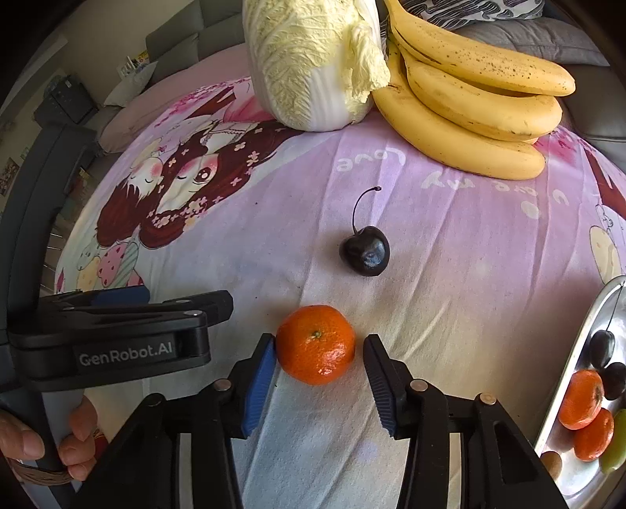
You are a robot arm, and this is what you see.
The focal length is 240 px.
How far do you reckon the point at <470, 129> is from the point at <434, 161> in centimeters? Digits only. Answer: 4.3
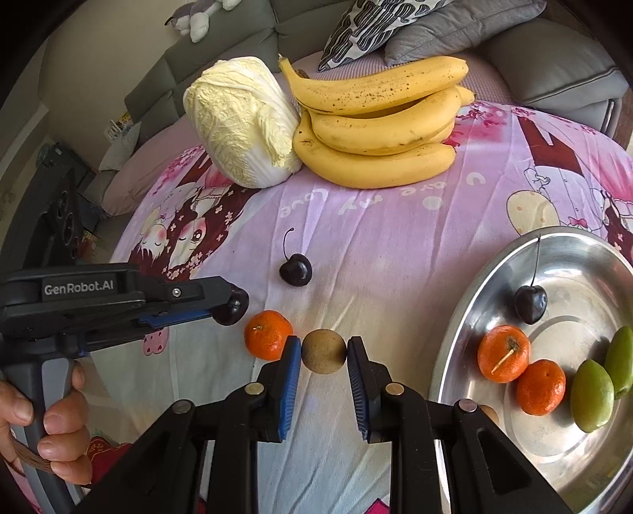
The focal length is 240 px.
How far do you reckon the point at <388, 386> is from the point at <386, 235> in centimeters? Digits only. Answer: 14.6
